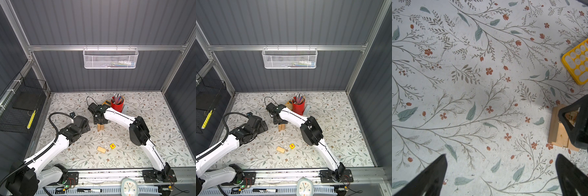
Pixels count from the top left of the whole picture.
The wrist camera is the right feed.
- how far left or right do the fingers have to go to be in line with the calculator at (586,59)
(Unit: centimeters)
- My estimate is 23.2 cm right.
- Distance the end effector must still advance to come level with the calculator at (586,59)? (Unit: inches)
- 9.5 in or so.
